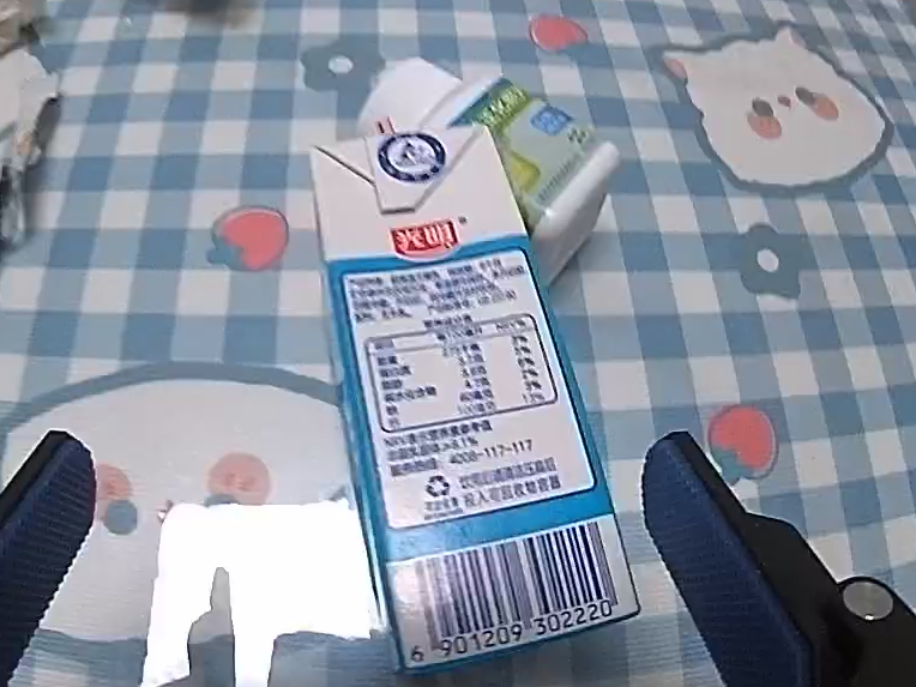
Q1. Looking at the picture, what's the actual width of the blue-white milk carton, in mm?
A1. It measures about 41 mm.

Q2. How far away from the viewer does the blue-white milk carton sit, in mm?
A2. Maybe 130 mm.

